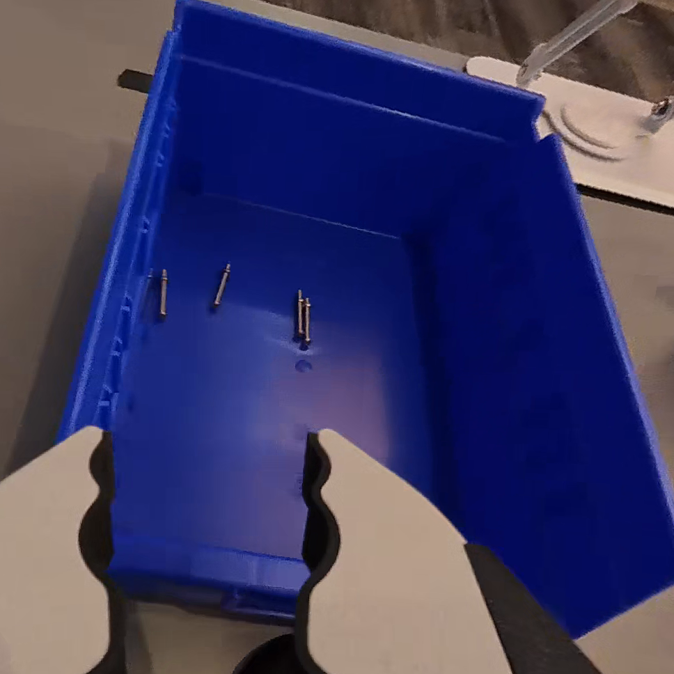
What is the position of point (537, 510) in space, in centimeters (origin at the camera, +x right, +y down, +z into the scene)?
(8.8, 8.3, 26.8)

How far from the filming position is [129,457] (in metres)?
0.26

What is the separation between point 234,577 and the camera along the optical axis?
0.19 metres

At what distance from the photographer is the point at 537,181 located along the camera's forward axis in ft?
1.18

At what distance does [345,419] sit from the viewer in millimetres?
324

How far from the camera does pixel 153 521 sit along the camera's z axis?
0.24m

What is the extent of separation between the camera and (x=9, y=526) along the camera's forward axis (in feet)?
0.26

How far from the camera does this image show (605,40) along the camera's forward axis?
2984 mm

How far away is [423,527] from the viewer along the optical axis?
97mm

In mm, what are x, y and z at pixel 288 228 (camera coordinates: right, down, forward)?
(-38, -66, 410)

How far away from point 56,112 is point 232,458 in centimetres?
28.8

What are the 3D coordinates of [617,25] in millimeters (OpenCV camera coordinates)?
(1117, -1232, 3121)

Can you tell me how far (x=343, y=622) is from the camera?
0.07 meters
